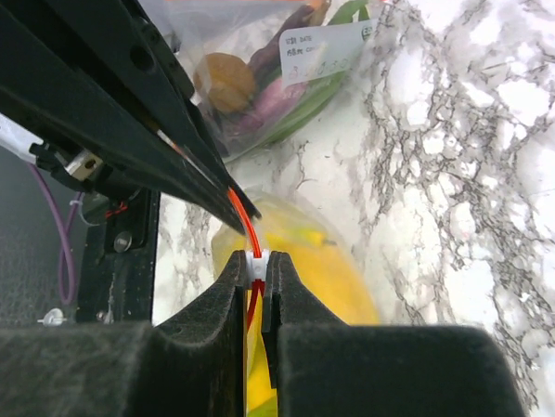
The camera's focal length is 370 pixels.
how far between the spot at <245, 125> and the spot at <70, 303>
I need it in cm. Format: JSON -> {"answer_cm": 35.2}
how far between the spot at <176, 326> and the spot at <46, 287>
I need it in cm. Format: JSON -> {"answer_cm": 56.4}
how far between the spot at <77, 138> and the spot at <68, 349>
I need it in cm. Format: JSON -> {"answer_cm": 14.1}
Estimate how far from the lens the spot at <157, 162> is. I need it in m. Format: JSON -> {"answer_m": 0.145}
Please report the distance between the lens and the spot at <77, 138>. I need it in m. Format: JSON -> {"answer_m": 0.151}
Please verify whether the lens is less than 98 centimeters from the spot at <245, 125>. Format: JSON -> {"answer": true}
